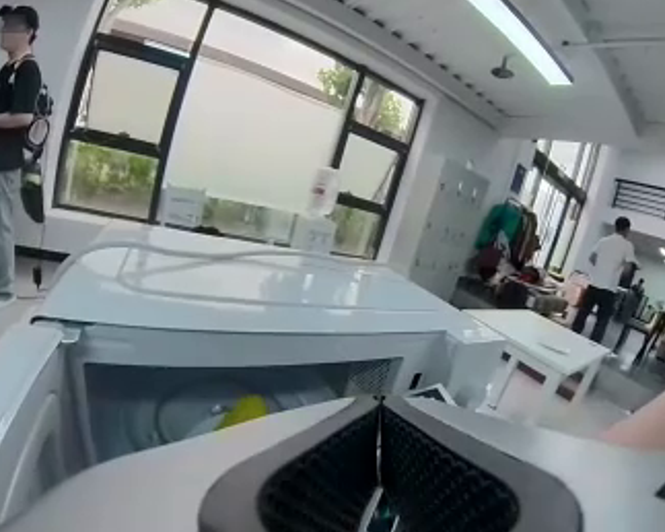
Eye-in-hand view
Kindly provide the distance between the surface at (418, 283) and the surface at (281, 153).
It's about 2.19 m.
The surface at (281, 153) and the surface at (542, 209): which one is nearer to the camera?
the surface at (281, 153)
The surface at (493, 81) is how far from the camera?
Looks like 2.95 m.
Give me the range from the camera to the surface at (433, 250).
It's about 3.58 m away.
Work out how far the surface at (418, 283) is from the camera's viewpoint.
It's 3.67 m away.
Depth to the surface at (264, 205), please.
It's 3.34 m away.
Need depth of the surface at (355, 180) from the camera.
I'd say 3.73 m.
